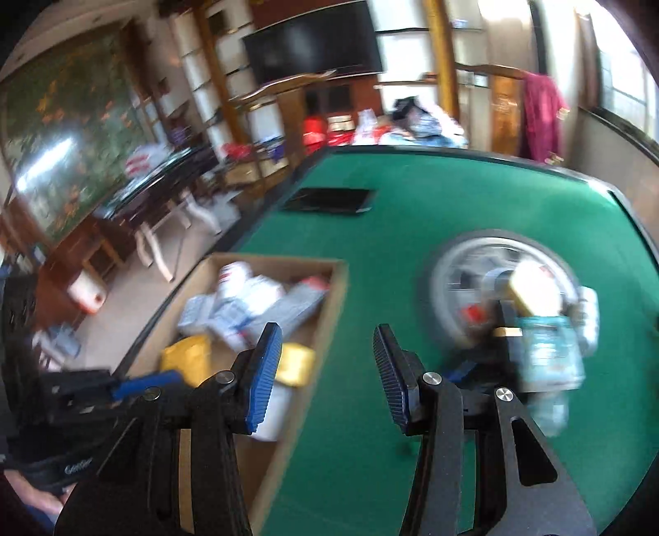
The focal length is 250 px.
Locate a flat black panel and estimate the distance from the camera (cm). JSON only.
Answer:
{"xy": [329, 199], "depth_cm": 42.5}

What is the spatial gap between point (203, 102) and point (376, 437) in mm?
3228

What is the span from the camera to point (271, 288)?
259mm

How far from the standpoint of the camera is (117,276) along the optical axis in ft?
6.455

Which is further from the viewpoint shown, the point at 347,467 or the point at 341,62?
the point at 341,62

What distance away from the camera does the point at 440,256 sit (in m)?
0.289

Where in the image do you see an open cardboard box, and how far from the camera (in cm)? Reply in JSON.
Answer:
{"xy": [280, 260], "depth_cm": 28.5}

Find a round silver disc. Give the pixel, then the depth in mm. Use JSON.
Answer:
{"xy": [461, 264], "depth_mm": 271}

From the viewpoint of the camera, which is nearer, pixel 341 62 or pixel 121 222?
pixel 121 222

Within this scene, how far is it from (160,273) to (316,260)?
2.017 meters

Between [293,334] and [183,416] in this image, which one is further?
[293,334]

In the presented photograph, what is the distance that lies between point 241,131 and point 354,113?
4.233 feet

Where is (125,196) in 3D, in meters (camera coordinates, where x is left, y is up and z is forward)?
(1.215, 0.442, 1.144)

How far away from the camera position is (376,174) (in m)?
0.479

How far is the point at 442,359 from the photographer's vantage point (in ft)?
0.659

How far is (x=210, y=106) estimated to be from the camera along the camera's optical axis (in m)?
2.277

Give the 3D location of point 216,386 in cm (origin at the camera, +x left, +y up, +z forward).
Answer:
(3.6, -3.8, 7.1)

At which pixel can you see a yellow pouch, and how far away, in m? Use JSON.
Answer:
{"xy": [185, 358], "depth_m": 0.218}

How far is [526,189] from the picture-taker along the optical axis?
354mm

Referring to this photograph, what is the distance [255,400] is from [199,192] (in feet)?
9.676

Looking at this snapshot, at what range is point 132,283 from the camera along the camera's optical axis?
5.902 ft
